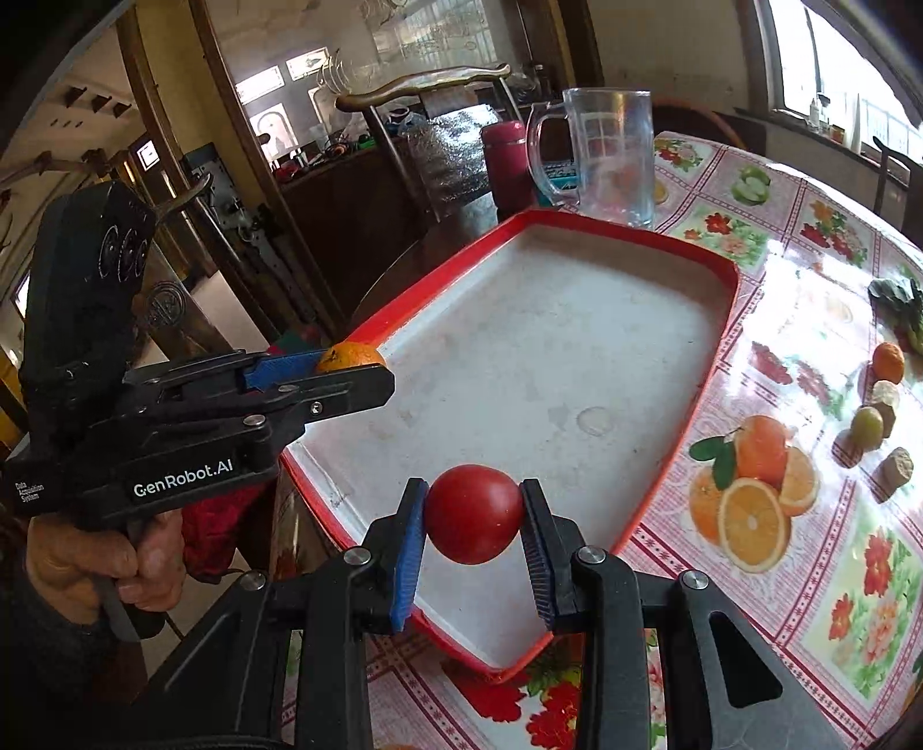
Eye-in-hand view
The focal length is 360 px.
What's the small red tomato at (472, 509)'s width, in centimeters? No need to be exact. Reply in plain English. The breadth of the small red tomato at (472, 509) is about 3 cm.
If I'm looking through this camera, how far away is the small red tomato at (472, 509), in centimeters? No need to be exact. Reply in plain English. In this image, the depth of the small red tomato at (472, 509) is roughly 10 cm.
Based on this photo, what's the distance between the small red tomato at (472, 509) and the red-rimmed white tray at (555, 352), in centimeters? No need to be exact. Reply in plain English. The distance from the small red tomato at (472, 509) to the red-rimmed white tray at (555, 352) is 14 cm.
